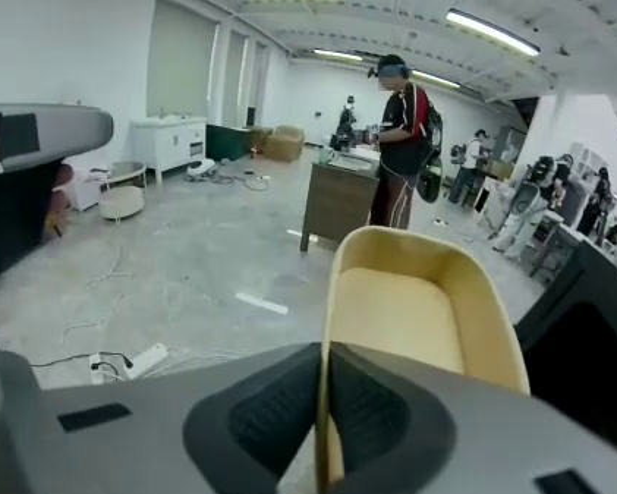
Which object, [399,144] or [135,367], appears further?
[399,144]

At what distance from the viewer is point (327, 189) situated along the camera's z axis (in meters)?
1.54

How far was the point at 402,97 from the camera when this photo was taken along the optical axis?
130.7cm

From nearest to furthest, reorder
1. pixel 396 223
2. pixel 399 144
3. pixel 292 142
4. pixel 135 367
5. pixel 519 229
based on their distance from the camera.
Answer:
pixel 135 367 < pixel 399 144 < pixel 396 223 < pixel 519 229 < pixel 292 142

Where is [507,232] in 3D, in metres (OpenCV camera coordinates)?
(2.621, -0.165, 2.277)

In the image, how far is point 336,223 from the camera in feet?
5.42

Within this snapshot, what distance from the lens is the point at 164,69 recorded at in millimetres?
2434

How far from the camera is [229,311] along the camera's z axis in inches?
50.68

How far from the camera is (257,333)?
1.20 meters

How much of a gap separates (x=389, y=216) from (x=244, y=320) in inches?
52.18

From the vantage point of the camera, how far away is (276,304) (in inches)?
54.83

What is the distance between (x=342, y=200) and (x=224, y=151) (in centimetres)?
309.2

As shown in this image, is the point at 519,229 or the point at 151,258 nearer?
the point at 151,258

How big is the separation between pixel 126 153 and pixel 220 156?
5.367 feet

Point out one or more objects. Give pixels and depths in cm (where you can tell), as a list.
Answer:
- person [400,148]: 143.6 cm
- container [416,317]

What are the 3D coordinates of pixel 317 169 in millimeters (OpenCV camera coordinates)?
(58, -542, 1489)

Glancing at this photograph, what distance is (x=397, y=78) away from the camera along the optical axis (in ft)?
4.25

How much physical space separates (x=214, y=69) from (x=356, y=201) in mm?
4208
